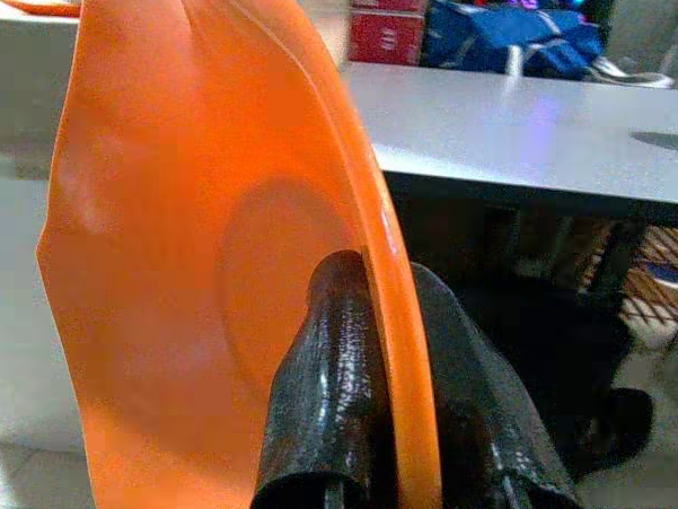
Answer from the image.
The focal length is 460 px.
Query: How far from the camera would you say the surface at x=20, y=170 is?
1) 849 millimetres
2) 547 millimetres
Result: 2) 547 millimetres
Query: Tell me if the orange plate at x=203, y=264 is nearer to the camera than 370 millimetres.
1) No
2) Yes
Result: 2) Yes
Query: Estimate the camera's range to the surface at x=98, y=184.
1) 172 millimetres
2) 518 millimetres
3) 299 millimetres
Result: 1) 172 millimetres
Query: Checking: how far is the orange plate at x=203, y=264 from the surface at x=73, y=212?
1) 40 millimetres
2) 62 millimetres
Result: 2) 62 millimetres
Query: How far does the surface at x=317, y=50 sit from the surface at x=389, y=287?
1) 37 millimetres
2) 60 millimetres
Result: 1) 37 millimetres
